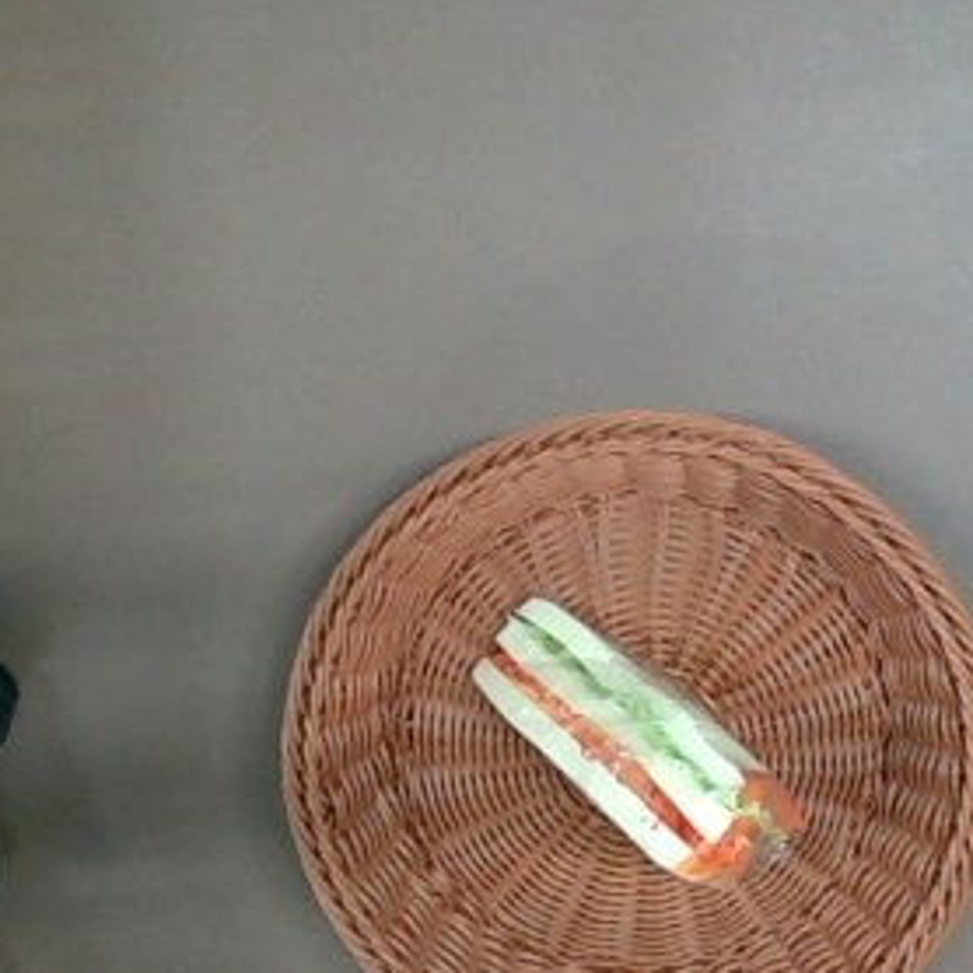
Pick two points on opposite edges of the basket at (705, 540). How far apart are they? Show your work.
True size: about 29.1 cm
Edges: (325, 908), (955, 594)
Size in pixels = sqrt((955 - 325)^2 + (908 - 594)^2) = 704 px
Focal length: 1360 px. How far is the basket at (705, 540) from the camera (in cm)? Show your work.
Depth = focal length * true size / size in pixels = 1360 * 29.1 / 704 = 56.2 cm
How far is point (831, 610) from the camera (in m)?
0.580
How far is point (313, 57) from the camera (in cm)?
55.9
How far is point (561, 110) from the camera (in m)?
0.558
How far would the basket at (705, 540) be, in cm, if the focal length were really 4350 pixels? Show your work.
Depth = focal length * true size / size in pixels = 4350 * 29.1 / 704 = 179.8 cm
